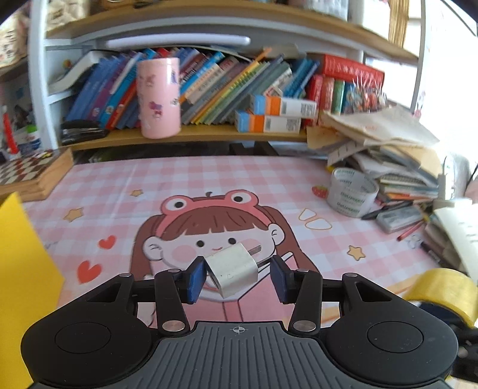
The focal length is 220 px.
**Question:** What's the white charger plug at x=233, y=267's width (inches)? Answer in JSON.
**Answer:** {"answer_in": 1.1}

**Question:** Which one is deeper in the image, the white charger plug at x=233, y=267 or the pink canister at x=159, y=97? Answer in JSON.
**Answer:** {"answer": "pink canister"}

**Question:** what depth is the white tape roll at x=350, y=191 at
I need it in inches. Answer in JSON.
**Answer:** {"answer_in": 11.4}

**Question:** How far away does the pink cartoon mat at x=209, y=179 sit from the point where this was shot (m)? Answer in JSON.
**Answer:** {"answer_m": 0.365}

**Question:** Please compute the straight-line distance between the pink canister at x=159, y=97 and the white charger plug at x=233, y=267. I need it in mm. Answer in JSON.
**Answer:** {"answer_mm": 366}

